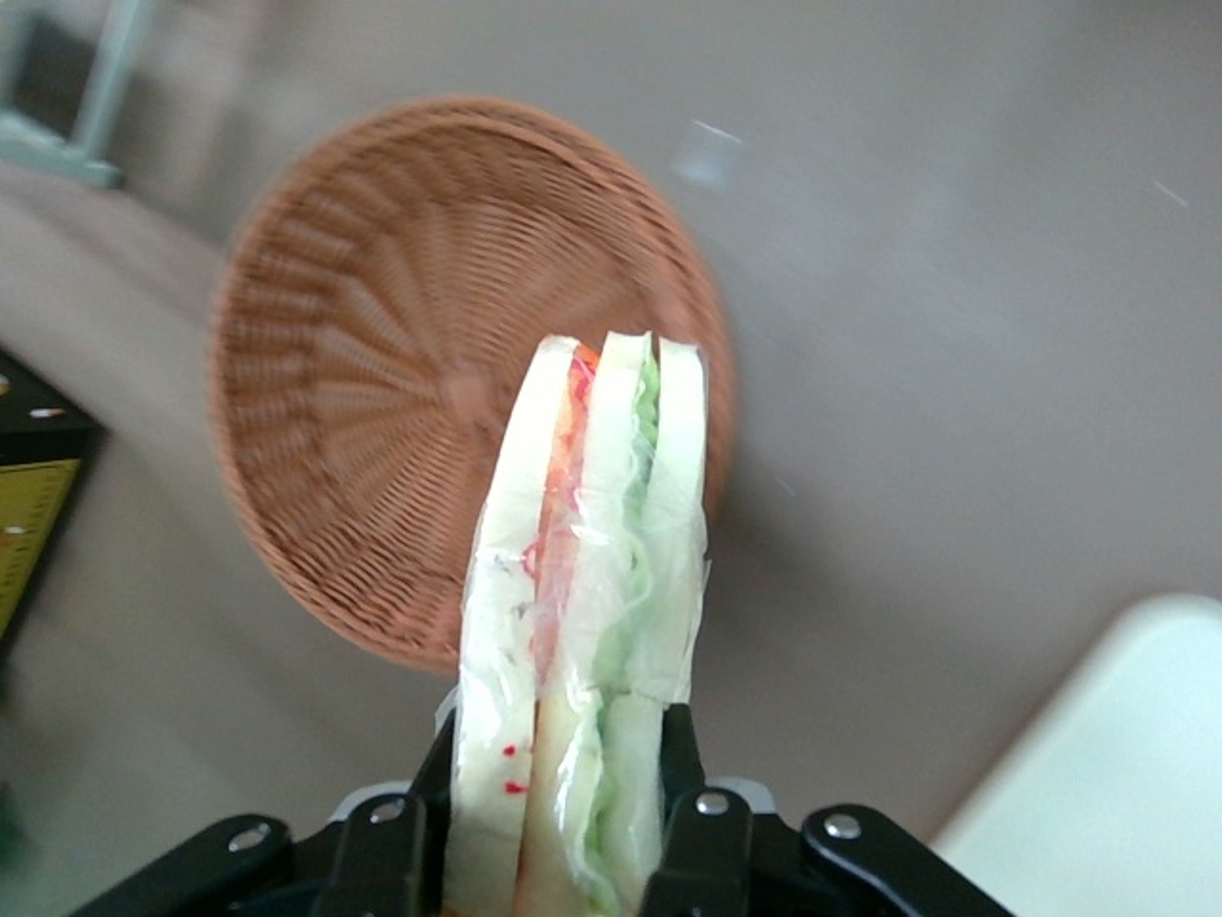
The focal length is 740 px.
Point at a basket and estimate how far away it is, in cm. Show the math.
Position in the image: (447, 234)
Endpoints: (236, 501), (679, 223)
Size in pixels = sqrt((679 - 236)**2 + (501 - 223)**2) = 523 px
True size ~ 26.9 cm
Depth = focal length * true size / size in pixels = 740 * 26.9 / 523 = 38.1 cm
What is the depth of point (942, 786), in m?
0.391
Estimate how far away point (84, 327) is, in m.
0.485
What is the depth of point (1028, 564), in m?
0.370
